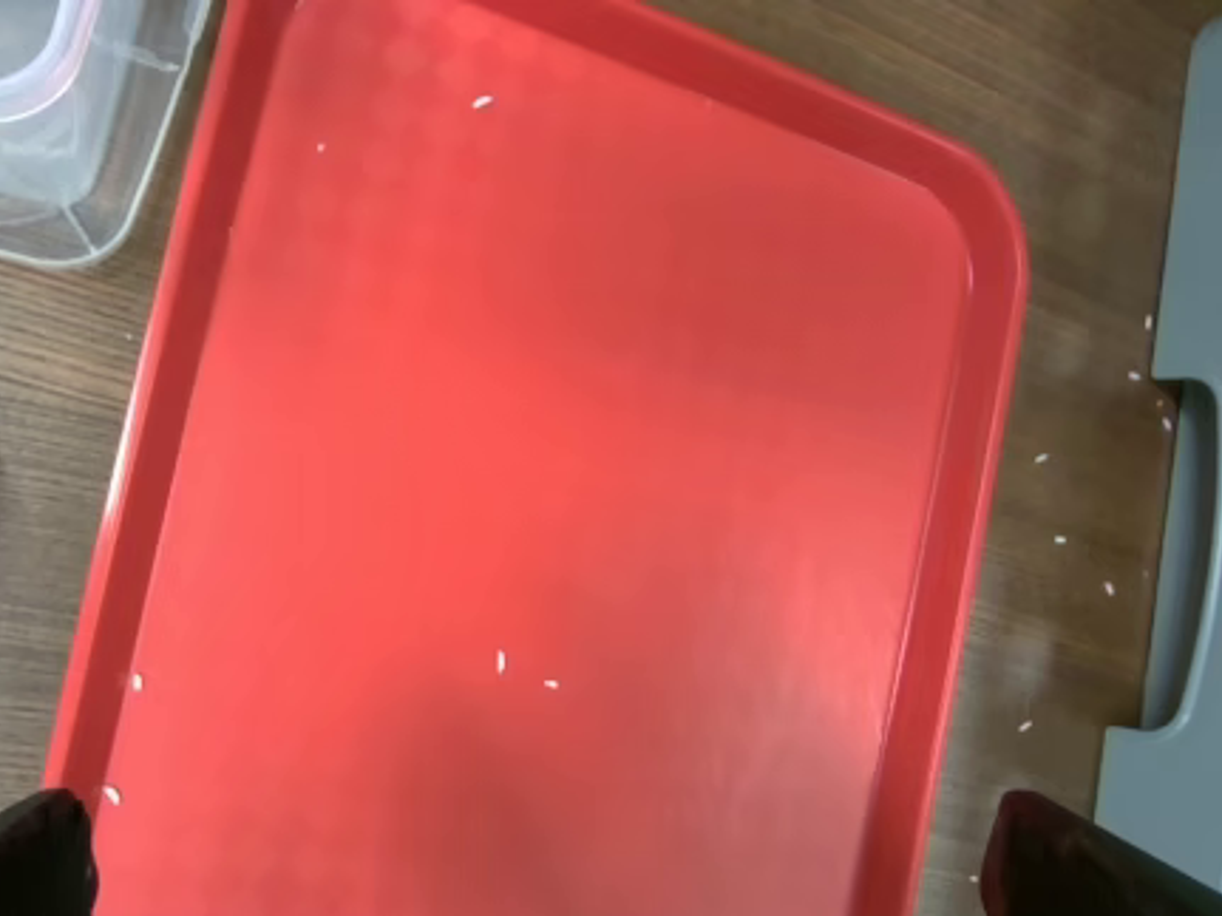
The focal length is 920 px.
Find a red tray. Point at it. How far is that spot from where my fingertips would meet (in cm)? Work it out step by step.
Where the fingertips would meet: at (536, 839), depth ~ 9.5 cm
Red tray: at (534, 565), depth ~ 30.8 cm
Forward = object depth - fingertip depth = 30.8 - 9.5 = 21.3 cm
Right of the fingertips ~ -0.3 cm
Down from the fingertips ~ -1.6 cm
Distance = sqrt(forward**2 + right**2 + down**2) = sqrt(21.3**2 + (-0.3)**2 + (-1.6)**2) = 21.4 cm
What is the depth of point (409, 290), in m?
0.294
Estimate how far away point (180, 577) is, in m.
0.274
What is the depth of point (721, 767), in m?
0.331
